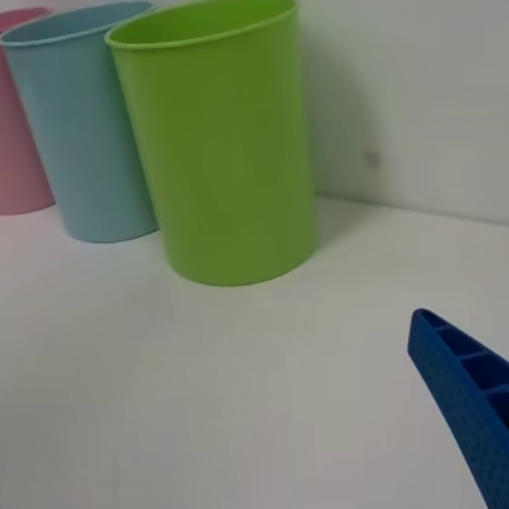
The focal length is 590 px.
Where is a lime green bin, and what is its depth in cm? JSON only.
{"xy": [216, 113], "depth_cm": 45.6}
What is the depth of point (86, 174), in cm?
60.3
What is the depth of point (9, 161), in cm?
71.1
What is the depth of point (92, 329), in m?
0.509
